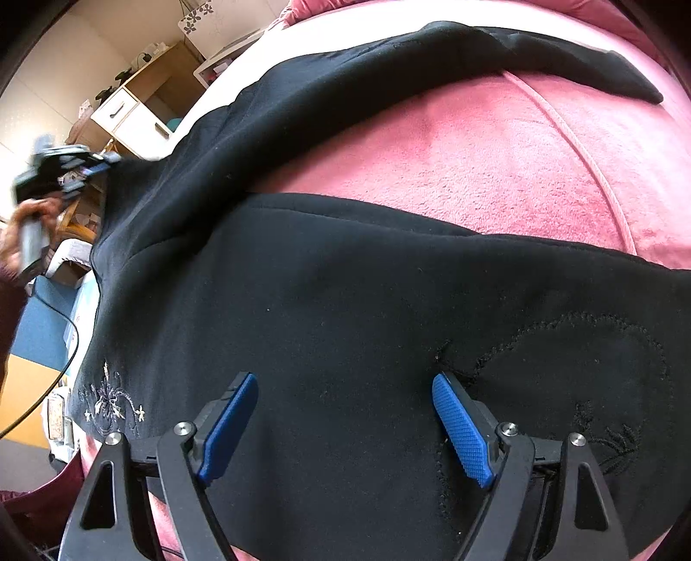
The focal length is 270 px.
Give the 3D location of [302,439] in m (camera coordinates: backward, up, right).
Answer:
(-0.118, -0.068, -0.019)

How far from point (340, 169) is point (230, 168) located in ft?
0.283

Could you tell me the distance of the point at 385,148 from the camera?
15.5cm

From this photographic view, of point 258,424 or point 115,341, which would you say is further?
point 115,341

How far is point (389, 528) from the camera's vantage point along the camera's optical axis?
3.38 inches

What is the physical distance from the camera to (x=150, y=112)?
90.0cm

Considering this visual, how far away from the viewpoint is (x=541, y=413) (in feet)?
0.271

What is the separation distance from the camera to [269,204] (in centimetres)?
17.4

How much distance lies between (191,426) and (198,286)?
135 mm

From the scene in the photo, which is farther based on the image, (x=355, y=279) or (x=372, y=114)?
(x=372, y=114)

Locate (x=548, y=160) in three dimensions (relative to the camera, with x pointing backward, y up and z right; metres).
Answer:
(-0.110, 0.087, 0.128)

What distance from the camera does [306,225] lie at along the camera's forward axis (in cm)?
15.3

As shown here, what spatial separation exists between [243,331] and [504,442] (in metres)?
0.143

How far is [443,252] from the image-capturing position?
0.384 ft

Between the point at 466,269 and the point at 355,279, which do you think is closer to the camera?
the point at 466,269

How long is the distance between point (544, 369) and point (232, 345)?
167 mm

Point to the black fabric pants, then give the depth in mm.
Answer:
[346, 311], 133 mm

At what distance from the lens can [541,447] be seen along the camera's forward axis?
0.056 metres
